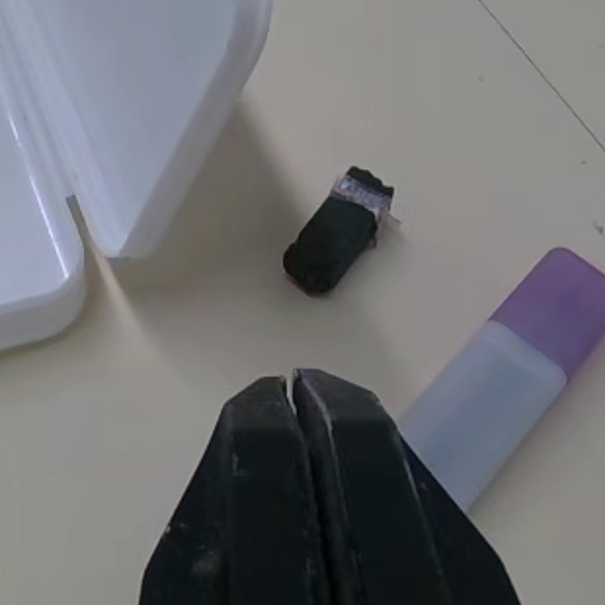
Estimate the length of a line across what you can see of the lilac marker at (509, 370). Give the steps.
Actual size ≈ 2.5 cm
Edge pixels: (471, 339), (549, 403)
Size in pixels = √((549 - 471)² + (403 - 339)²) = 101 px
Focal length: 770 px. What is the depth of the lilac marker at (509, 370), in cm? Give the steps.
Depth = focal length · actual size / size in pixels = 770 · 2.5 / 101 = 19.1 cm
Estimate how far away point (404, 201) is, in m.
0.241
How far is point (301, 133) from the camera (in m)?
0.250
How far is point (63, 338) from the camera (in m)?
0.202
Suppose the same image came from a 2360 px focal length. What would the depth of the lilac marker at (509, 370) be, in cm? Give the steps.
Depth = focal length · actual size / size in pixels = 2360 · 2.5 / 101 = 58.4 cm
